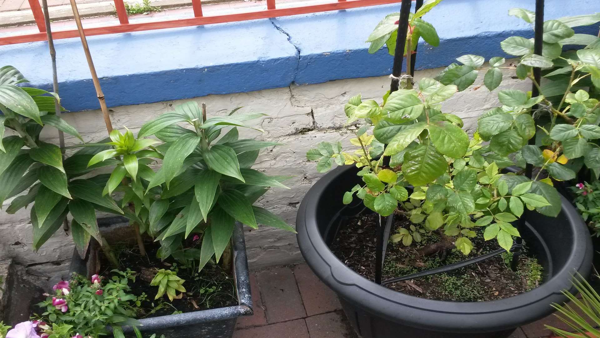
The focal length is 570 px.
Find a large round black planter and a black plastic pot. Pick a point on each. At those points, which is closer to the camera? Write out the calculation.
Large round black planter: at (438, 315), depth ≈ 94.8 cm
Black plastic pot: at (184, 320), depth ≈ 106.6 cm
Comparison: 94.8 < 106.6
Answer: large round black planter
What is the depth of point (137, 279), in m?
1.212
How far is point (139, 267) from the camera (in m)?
1.239
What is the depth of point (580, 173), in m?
1.272
